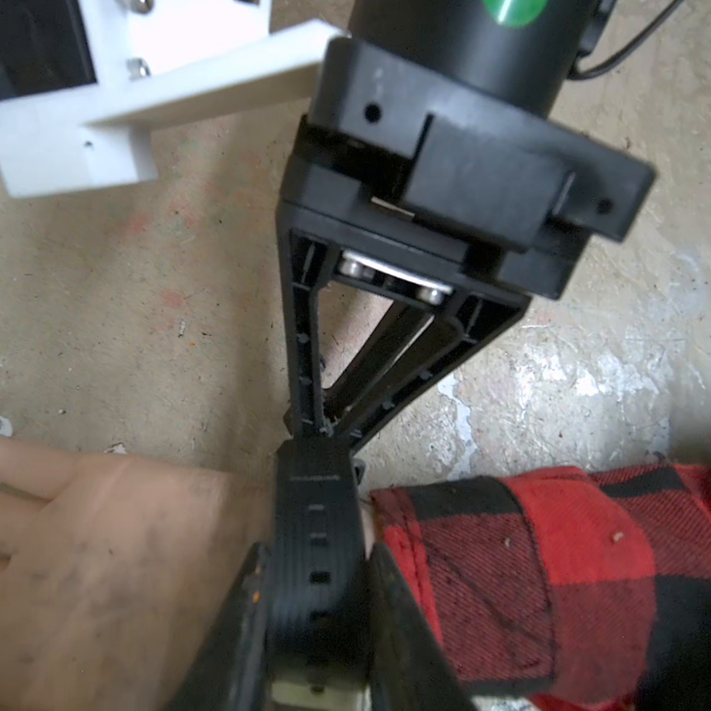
On which side of the sleeve at (635, 579), right or left as the camera sees it, should a brace go so it doesn't tip when the gripper pulls it sideways? Format: JSON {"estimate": "left"}
Should someone behind the camera, looking the same way, grab the sleeve at (635, 579) with their left or right hand if they want to reach across their body? Format: JSON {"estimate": "left"}
